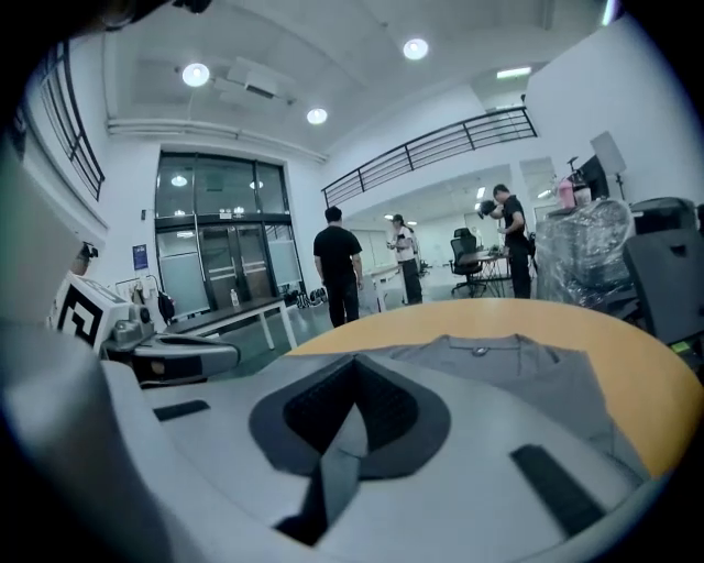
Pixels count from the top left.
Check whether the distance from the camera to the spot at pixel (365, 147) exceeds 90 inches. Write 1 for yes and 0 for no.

1

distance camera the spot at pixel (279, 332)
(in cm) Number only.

282.3

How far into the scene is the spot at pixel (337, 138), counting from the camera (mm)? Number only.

4445

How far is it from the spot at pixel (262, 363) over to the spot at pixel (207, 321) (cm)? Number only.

99.4

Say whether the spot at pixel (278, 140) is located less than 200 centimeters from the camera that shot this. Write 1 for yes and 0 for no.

0

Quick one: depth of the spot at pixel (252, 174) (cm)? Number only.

390.4

